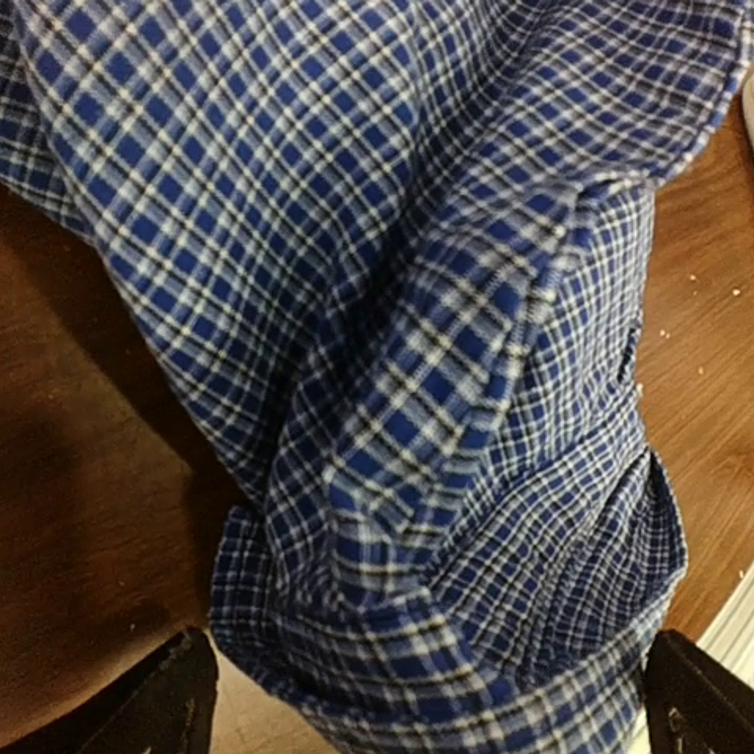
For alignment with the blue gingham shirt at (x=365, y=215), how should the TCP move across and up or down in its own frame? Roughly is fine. left: 13 mm, then up: 77 mm
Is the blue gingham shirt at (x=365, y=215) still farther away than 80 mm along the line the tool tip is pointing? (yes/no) no
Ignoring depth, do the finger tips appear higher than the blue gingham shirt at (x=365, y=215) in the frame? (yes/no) no
